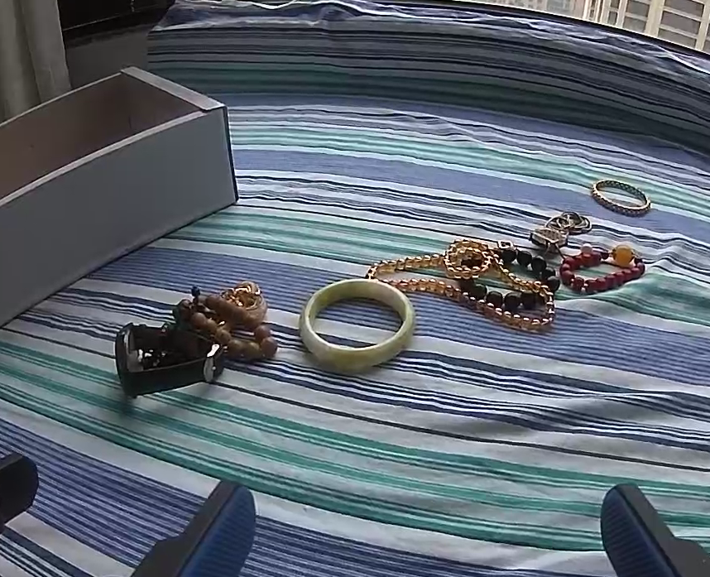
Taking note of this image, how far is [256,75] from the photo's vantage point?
74.3 cm

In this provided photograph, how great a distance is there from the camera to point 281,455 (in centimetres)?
26.5

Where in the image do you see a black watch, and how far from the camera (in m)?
(165,362), 0.310 m

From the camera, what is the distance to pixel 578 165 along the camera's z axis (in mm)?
529

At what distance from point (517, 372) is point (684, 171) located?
0.440 m

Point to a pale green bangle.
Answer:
[357, 323]

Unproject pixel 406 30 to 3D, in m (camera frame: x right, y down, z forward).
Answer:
(0.061, -0.368, 0.654)

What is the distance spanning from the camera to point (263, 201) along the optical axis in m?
0.477

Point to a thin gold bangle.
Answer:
(621, 196)

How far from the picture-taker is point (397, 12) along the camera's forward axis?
677 millimetres

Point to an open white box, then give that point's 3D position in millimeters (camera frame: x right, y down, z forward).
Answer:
(20,236), at (-271, -49, 344)

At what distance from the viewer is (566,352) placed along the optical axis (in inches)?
12.29

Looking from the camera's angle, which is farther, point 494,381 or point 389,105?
point 389,105

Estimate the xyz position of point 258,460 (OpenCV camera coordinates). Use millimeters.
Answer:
(-54, 92, 263)

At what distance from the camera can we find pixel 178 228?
0.450 meters

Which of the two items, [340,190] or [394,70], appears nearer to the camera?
[340,190]

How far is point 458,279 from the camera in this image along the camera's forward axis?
1.225 feet

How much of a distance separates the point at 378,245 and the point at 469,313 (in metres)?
0.104

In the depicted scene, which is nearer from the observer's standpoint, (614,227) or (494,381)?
(494,381)

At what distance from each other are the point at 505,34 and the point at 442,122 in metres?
0.168

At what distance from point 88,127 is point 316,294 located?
1.565ft
